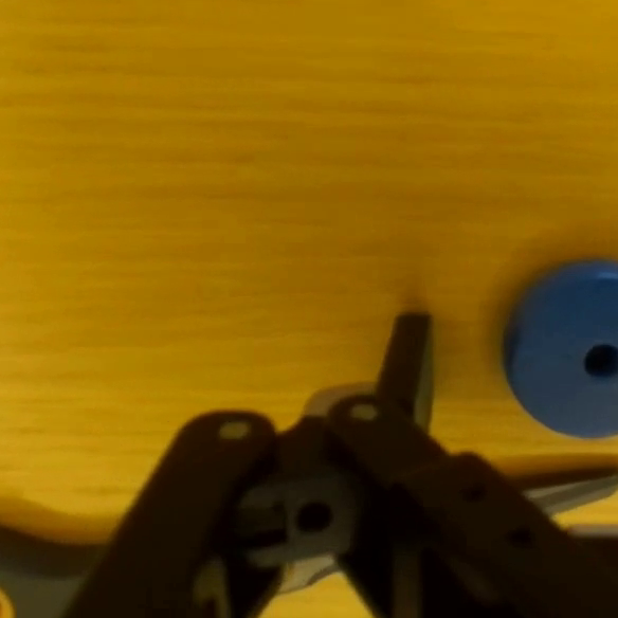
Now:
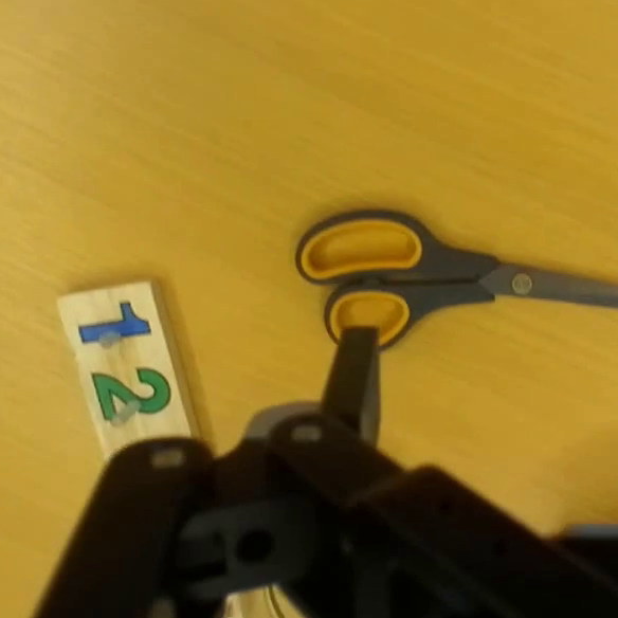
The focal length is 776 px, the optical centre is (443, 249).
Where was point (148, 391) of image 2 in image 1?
out of view
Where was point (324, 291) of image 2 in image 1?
out of view
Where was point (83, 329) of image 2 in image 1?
out of view
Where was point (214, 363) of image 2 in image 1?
out of view
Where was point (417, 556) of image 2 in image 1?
on the gripper
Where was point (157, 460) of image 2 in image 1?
on the gripper
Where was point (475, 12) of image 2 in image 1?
out of view
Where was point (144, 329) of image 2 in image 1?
out of view
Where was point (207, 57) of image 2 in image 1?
out of view
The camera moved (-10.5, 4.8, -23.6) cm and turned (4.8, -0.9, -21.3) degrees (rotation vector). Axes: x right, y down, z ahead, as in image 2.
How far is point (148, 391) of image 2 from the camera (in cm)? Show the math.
In image 1: out of view, so can't triangulate
Depth ≈ 42.3 cm
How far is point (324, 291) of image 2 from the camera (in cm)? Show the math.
In image 1: out of view, so can't triangulate
Depth ≈ 41.6 cm
